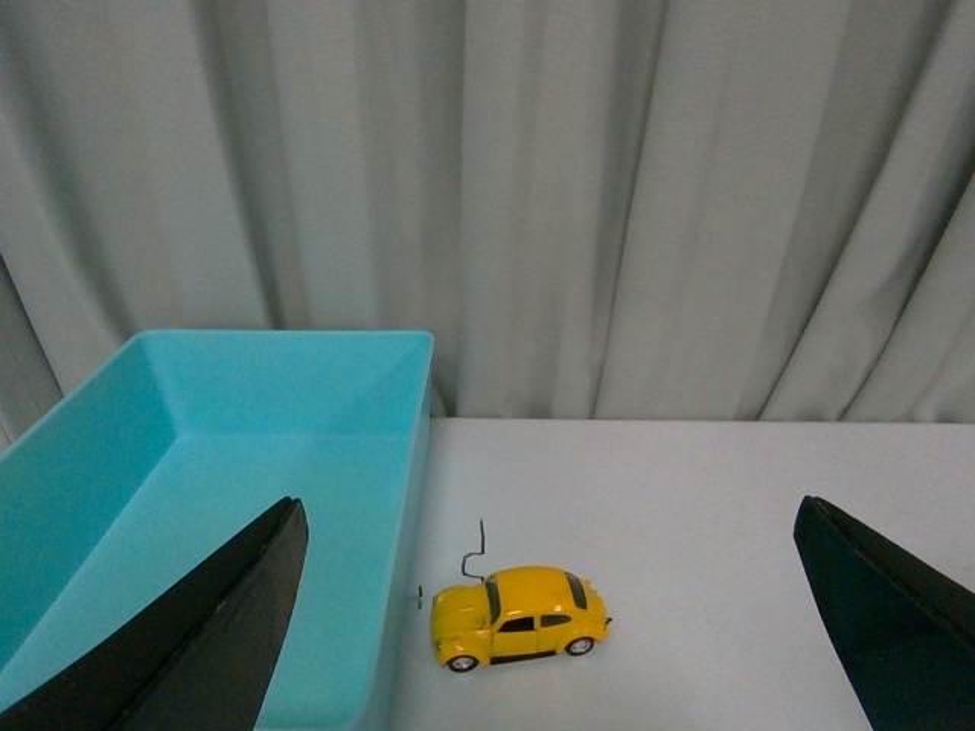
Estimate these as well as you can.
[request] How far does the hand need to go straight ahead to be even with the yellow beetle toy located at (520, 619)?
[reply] That'd be 14.8 cm.
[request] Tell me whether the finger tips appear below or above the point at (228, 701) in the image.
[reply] In the image, the finger tips are above the point at (228, 701).
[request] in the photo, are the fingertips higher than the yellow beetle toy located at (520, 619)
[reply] Yes.
